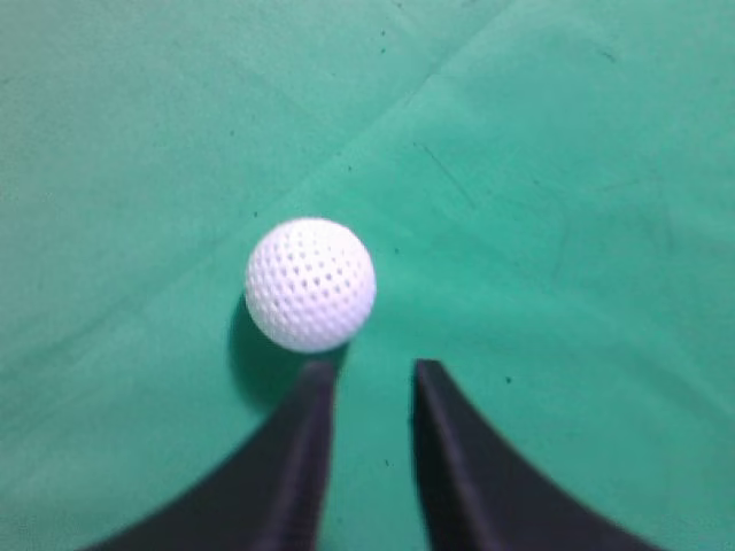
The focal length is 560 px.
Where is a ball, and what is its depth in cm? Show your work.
Pixel: (310, 272)
Opposite edges: (310, 218), (310, 352)
Size in the image = 352 − 218 = 134 px
Actual size ≈ 3.8 cm
Depth = focal length × actual size / size in the image = 560 × 3.8 / 134 = 15.9 cm
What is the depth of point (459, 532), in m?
0.07
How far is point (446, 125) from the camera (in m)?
0.21
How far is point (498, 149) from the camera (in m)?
0.21
